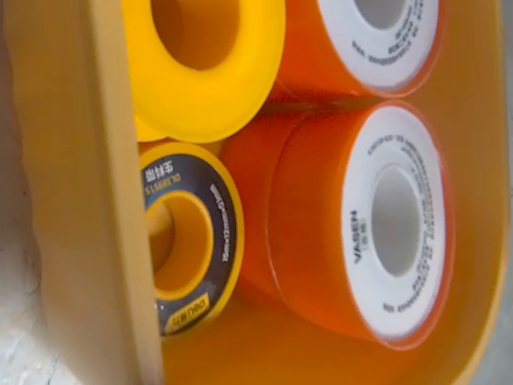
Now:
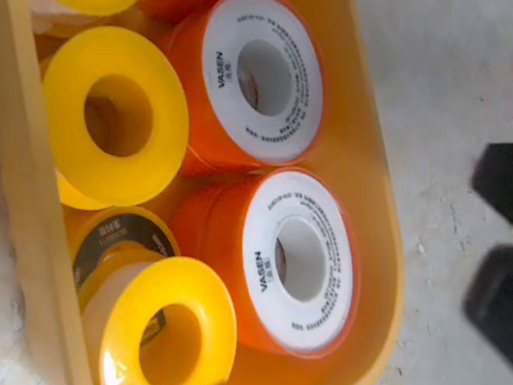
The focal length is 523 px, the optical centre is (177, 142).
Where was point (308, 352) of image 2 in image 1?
[399, 341]
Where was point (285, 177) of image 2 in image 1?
[388, 113]
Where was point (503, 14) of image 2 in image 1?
out of view
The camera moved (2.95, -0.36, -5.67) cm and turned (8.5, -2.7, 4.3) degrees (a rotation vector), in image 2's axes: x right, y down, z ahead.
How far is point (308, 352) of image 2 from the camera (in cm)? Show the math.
Match in image 1: (399, 341)
Lens distortion: small, but non-square pixels can throw off triangulation
Depth by eye: about 20.2 cm
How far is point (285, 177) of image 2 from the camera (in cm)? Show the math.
Match in image 1: (388, 113)
Lens distortion: small
With the camera's turn undone = (388, 113) rotated by (-8.5, 2.7, -4.3) degrees = (417, 174)
Disparity in x = 417 - 285 = 132 px
Pixels from centre = 417 - 177 = 240 px
Depth = (focal length * move right - pixels from centre * move ahead) / disparity = (523 * 2.95 - 240 * (-5.67)) / 132 = (1542.85 - (-1360.8)) / 132 = 2903.65 / 132 = 22.0 cm
